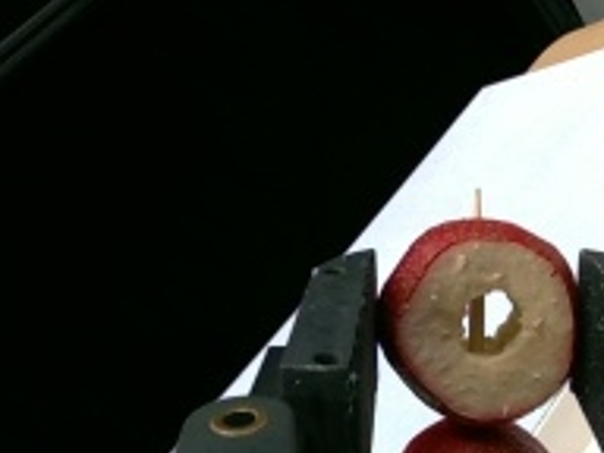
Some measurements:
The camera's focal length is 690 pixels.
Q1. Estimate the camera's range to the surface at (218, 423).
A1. 0.070 meters

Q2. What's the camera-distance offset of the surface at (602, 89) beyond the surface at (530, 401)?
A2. 0.341 meters

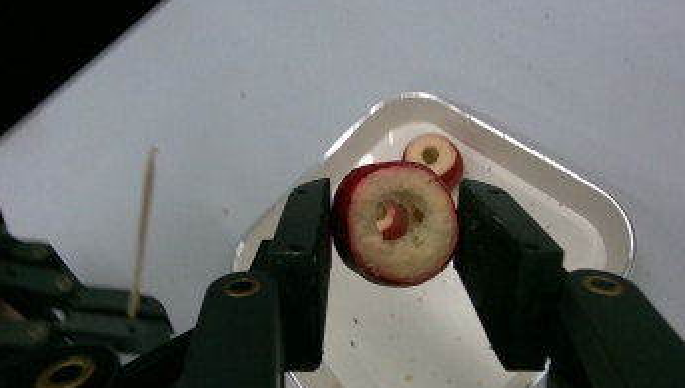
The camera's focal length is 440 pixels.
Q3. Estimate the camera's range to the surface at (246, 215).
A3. 0.270 meters

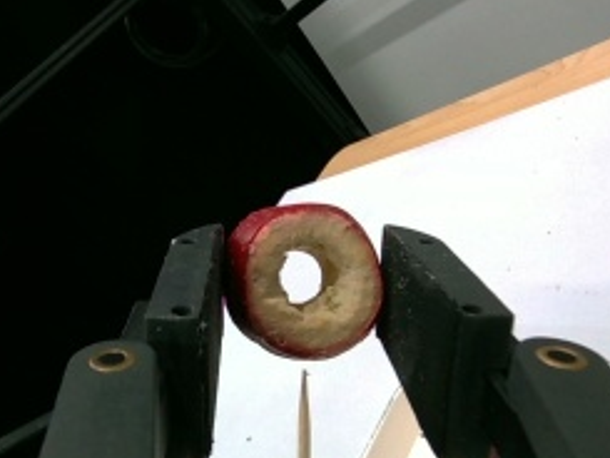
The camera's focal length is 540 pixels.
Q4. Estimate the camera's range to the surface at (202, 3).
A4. 1.351 meters

